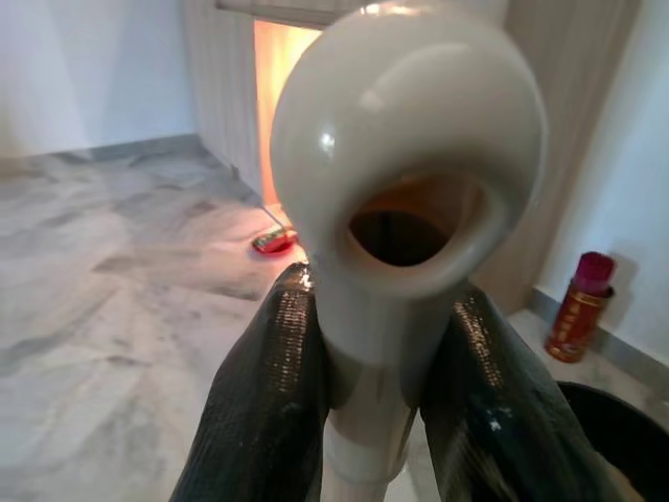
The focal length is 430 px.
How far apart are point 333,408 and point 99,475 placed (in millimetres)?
975

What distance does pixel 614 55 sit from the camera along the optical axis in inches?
36.66

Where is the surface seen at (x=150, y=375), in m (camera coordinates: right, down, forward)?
(-0.452, 0.299, 1.006)

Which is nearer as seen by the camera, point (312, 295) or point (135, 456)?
point (312, 295)

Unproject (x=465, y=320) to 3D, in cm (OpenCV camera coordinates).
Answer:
(2.0, 1.1, 6.7)

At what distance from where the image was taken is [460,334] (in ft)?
0.22

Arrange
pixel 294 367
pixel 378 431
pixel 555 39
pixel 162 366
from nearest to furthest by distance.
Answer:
1. pixel 294 367
2. pixel 378 431
3. pixel 555 39
4. pixel 162 366

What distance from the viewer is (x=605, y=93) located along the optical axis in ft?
3.21

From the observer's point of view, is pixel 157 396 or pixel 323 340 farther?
pixel 157 396

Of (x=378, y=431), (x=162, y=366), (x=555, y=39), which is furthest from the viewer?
(x=162, y=366)

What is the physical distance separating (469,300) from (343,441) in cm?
4.3

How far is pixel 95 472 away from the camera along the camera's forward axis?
2.734ft

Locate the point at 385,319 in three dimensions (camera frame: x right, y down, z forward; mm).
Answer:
(6, 10, 60)

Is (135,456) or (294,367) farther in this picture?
(135,456)

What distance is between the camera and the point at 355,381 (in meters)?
0.07

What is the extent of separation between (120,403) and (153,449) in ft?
0.48

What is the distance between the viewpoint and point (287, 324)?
2.63 inches

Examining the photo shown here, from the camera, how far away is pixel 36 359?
1029 mm

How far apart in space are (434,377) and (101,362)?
1.16 m

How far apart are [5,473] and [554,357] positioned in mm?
1259

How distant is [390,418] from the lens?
80mm

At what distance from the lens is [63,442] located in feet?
2.86
